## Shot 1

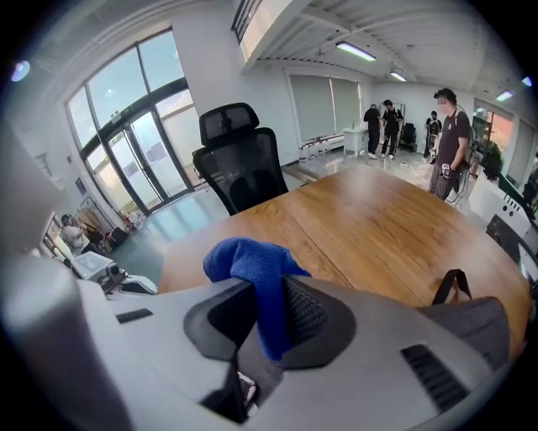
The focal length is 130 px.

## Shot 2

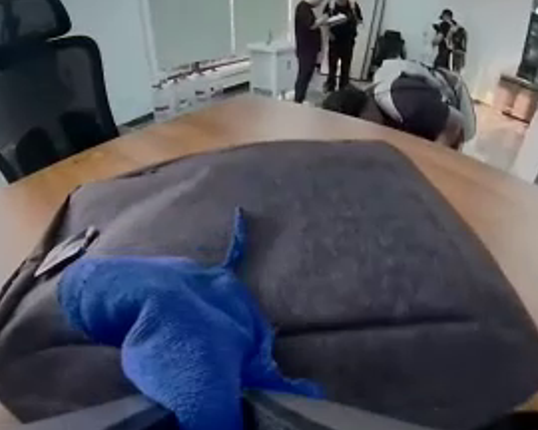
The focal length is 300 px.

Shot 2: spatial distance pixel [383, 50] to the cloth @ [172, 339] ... 250.7 inches
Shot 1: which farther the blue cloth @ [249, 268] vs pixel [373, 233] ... pixel [373, 233]
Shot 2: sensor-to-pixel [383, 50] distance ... 205.6 inches
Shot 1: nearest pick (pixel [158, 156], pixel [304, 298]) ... pixel [304, 298]
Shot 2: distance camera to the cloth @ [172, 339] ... 3.7 inches
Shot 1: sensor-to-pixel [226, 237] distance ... 15.4 inches
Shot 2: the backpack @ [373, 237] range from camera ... 6.8 inches
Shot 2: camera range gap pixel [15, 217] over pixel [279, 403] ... 13.0 inches
